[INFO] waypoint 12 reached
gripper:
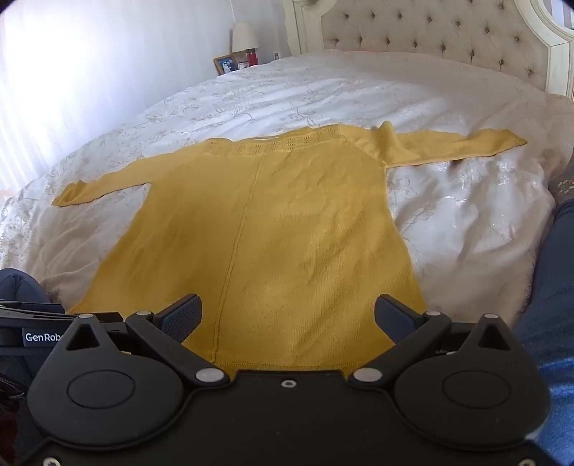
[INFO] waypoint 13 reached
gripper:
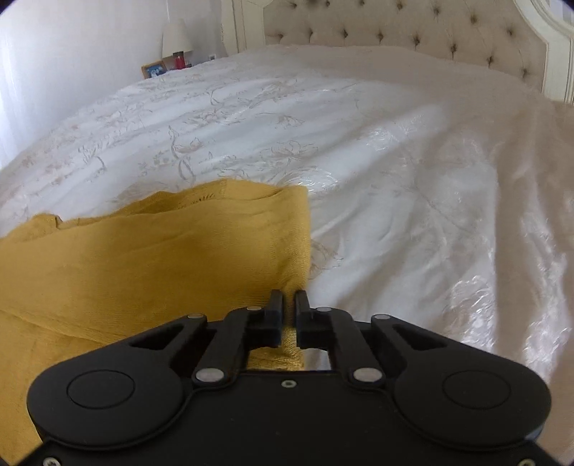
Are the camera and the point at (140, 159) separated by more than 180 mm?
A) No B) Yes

B

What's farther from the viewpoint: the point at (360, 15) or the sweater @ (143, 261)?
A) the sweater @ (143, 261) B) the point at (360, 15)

B

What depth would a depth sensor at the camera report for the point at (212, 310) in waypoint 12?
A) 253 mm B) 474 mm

A

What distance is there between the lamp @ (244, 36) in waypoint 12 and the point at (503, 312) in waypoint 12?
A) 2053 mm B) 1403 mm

A

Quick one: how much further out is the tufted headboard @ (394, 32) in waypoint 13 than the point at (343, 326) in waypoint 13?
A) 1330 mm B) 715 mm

B

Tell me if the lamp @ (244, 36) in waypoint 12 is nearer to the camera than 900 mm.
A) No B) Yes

A

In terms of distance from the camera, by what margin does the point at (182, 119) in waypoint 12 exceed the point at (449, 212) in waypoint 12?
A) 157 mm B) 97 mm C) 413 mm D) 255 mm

C

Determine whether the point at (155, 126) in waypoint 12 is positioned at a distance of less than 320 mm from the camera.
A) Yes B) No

B

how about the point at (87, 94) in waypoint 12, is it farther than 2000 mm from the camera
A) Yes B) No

B

